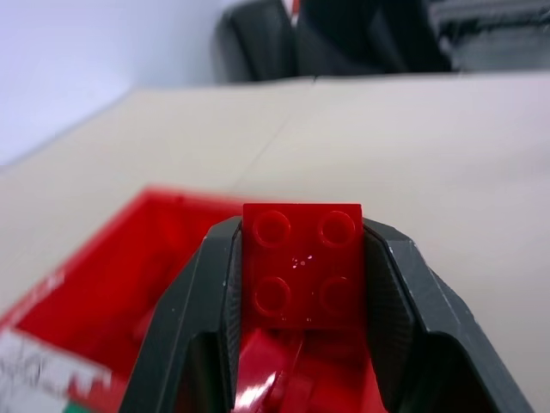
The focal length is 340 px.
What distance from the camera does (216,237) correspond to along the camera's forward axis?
7.8cm

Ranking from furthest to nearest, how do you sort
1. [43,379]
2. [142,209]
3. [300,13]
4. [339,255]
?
[300,13]
[142,209]
[43,379]
[339,255]

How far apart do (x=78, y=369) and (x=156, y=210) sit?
0.123 m

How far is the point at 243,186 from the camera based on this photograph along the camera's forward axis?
1.183ft

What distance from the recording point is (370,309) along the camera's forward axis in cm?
7.9

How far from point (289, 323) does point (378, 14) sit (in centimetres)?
96.4

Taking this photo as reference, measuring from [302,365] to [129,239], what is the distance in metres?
0.139

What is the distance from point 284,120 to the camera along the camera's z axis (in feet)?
1.595

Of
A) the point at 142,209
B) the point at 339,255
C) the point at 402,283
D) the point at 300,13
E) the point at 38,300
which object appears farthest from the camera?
the point at 300,13

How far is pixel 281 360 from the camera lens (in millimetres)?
162

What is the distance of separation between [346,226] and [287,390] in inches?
4.04

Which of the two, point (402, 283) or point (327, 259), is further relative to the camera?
point (327, 259)

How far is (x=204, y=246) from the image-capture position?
7.5cm

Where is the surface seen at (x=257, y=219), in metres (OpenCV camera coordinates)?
(-0.004, 0.003, 0.089)

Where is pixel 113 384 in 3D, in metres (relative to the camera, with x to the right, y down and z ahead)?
(-0.062, 0.068, 0.128)

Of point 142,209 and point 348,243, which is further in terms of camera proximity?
point 142,209

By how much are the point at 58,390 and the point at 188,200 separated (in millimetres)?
127

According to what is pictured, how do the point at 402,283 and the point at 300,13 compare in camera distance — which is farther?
the point at 300,13

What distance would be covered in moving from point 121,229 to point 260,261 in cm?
16.6

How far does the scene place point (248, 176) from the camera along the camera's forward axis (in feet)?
1.228

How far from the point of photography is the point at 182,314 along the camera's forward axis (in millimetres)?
60

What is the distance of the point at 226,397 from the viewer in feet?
0.219

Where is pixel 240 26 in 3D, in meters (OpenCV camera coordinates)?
(-0.090, -0.477, 0.884)
